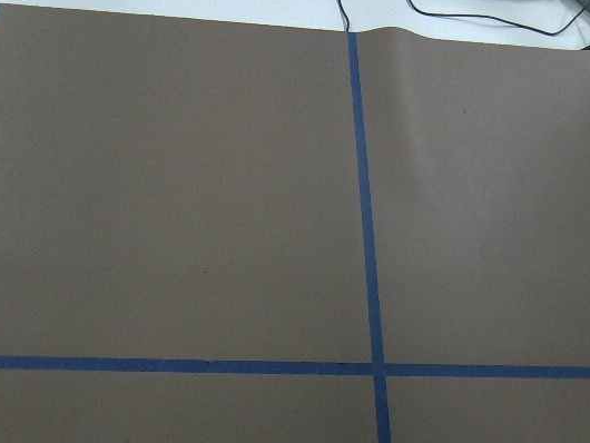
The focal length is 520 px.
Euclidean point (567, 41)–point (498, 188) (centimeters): 44.7
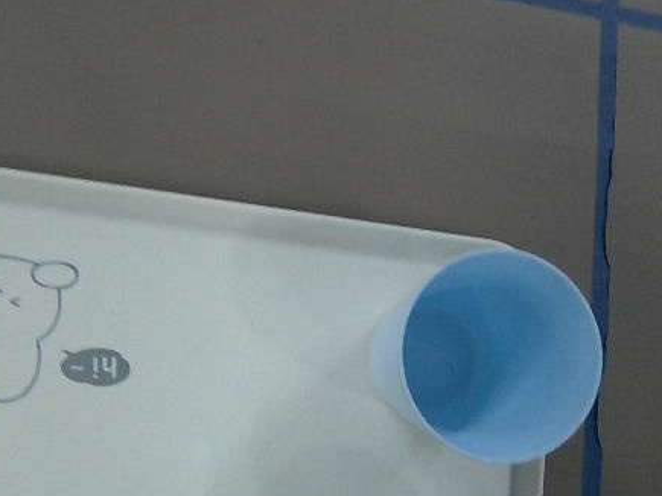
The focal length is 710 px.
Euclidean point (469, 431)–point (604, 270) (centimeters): 12.4
